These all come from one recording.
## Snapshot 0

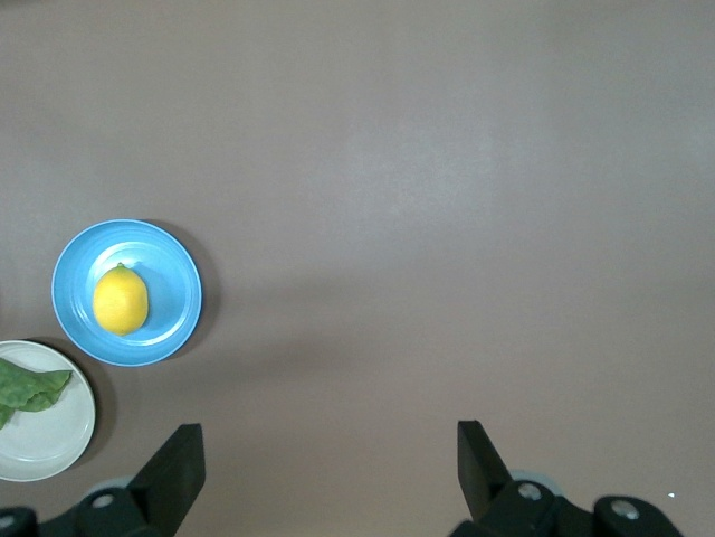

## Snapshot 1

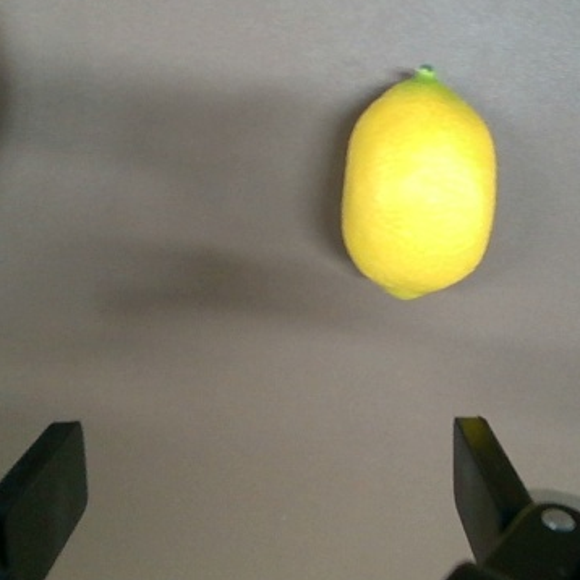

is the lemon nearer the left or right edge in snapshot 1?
right
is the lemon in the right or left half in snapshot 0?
left
